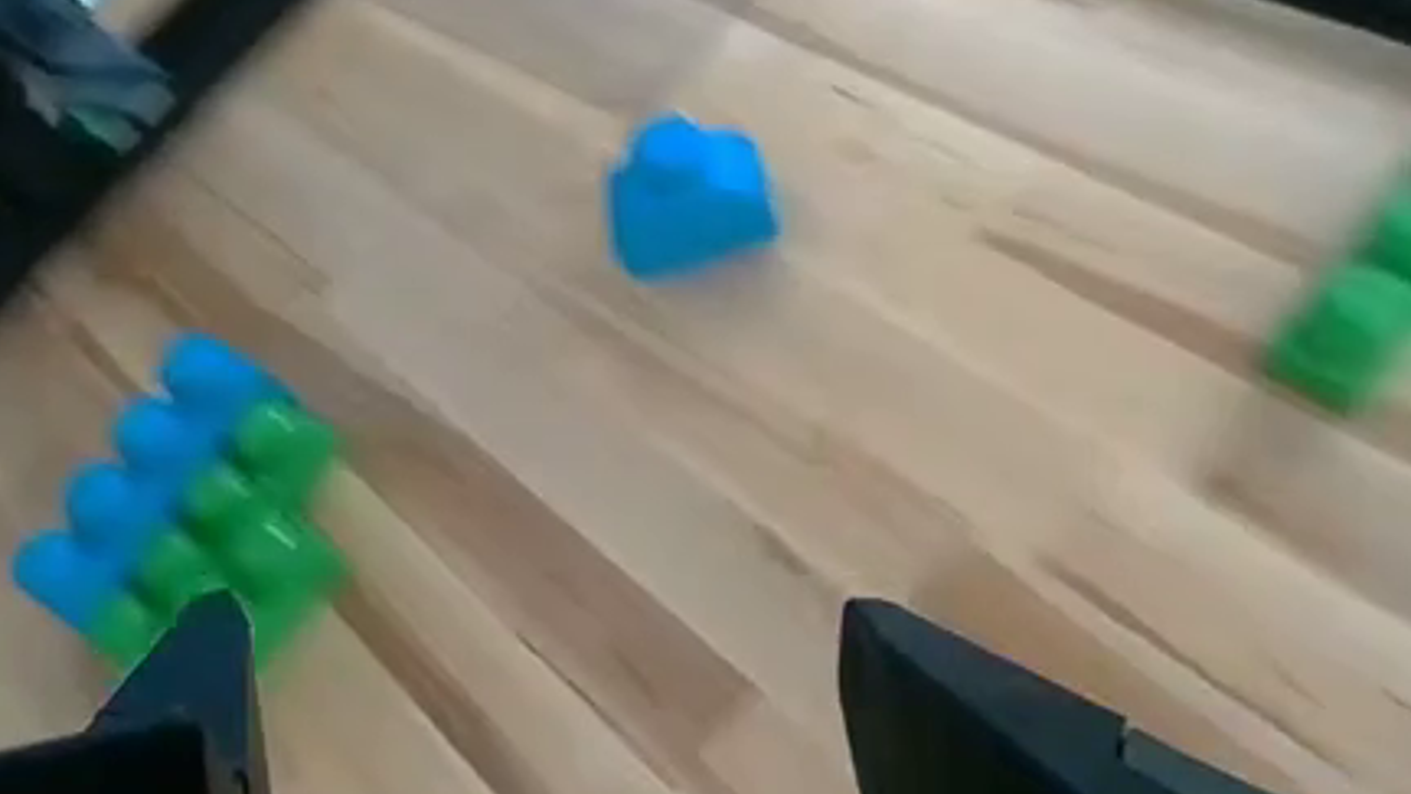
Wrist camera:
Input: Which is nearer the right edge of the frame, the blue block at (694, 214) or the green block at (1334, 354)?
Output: The green block
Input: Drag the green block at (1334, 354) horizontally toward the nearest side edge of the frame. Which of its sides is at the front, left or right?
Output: Right
